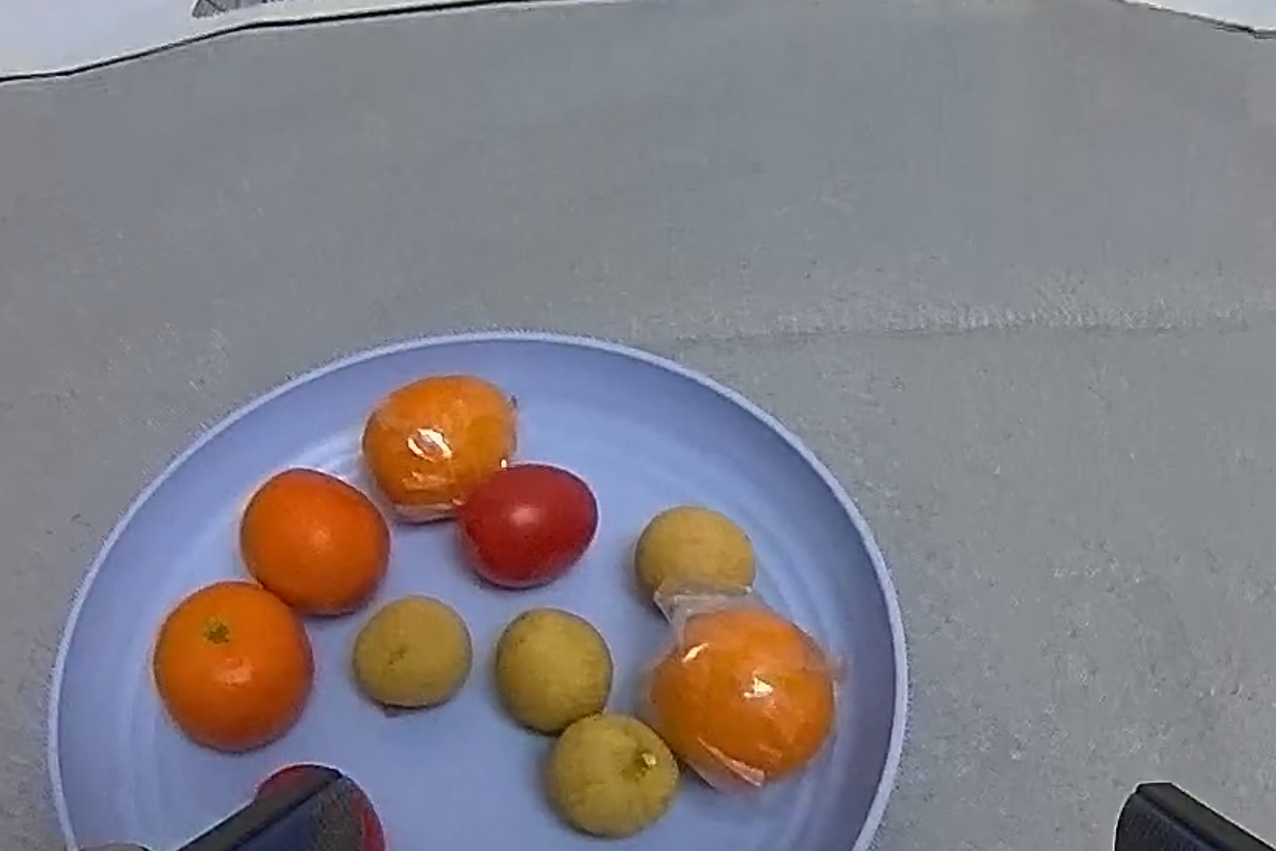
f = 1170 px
1. With the camera held level facing north, which way from centre lies the orange fruit at pixel (228, 660), west or east?
West
2. Ranked by vertical place in the image, with rank 1 nearest the top edge, which of the tomato at pixel (522, 527) or the orange fruit at pixel (228, 660) has the lower-numbered rank?
The tomato
3. If the orange fruit at pixel (228, 660) and the tomato at pixel (522, 527) got mixed up and traded places, where would the orange fruit at pixel (228, 660) sit relative to the tomato at pixel (522, 527) afterward, left or right?
Right
